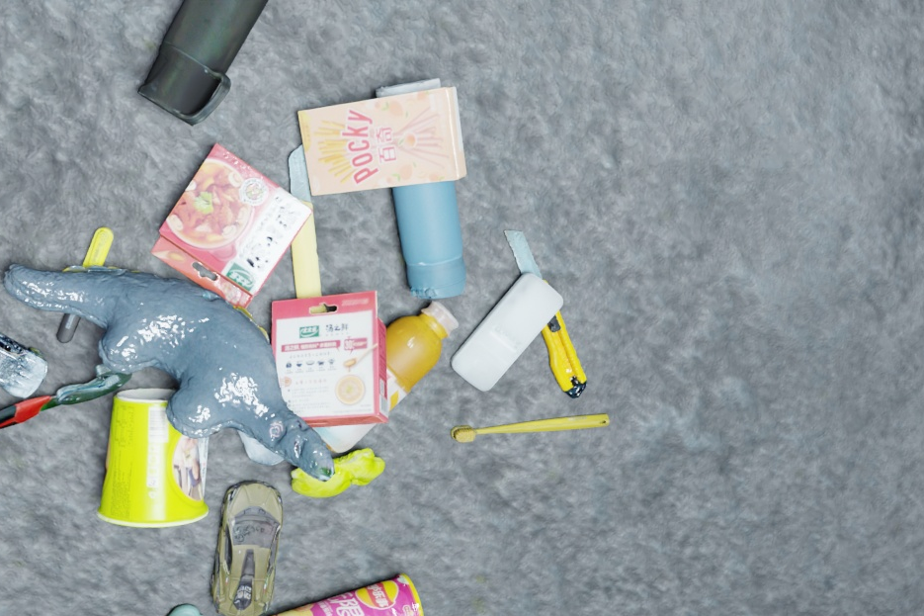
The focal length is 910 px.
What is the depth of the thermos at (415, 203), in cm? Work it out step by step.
Edges: (406, 83), (440, 299)
True size parallel to the image plane ≈ 22.1 cm
Apparent size = √((440 - 406)² + (299 - 83)²) = 219 px
Distance from the camera = focal length × true size / apparent size = 910 × 22.1 / 219 = 91.8 cm
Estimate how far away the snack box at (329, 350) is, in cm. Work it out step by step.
Edges: (330, 294), (330, 426)
True size parallel to the image plane ≈ 13.3 cm
Apparent size = 426 - 294 = 132 px
Distance from the camera = focal length × true size / apparent size = 910 × 13.3 / 132 = 91.7 cm
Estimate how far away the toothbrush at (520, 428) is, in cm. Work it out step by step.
Edges: (451, 435), (609, 421)
True size parallel to the image plane ≈ 18.1 cm
Apparent size = √((609 - 451)² + (435 - 421)²) = 159 px
Distance from the camera = focal length × true size / apparent size = 910 × 18.1 / 159 = 103.6 cm
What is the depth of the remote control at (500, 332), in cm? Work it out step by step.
Edges: (548, 282), (465, 380)
True size parallel to the image plane ≈ 13.9 cm
Apparent size = √((548 - 465)² + (380 - 282)²) = 128 px
Distance from the camera = focal length × true size / apparent size = 910 × 13.9 / 128 = 98.8 cm
